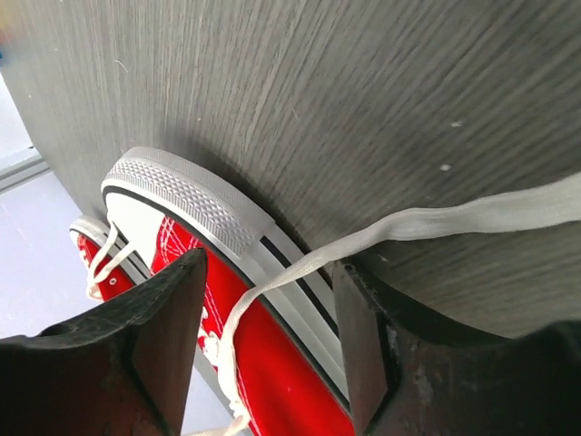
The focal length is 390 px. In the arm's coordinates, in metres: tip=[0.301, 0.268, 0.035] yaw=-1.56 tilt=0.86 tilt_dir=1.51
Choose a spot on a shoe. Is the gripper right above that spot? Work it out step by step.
Shoe: pixel (179, 211)
Going straight down, the gripper lands at: (308, 235)
Offset right in the picture ≈ -0.042 m
Offset up in the picture ≈ 0.003 m
Picture right, in the arm's axes = (cos(yaw), sin(yaw)) = (cos(-1.56), sin(-1.56)) = (0.011, -1.000)
Picture up, in the arm's axes = (-sin(yaw), cos(yaw)) = (1.000, 0.011)
Move = offset right × picture right + offset up × picture up = -0.042 × (0.011, -1.000) + 0.003 × (1.000, 0.011) = (0.003, 0.042) m
Goal = tip + move = (0.301, 0.268) + (0.003, 0.042) = (0.304, 0.310) m
Length of the move = √(0.003² + 0.042²) = 0.042 m
Lined up (within 0.02 m)? 0.042 ≥ 0.02, so no
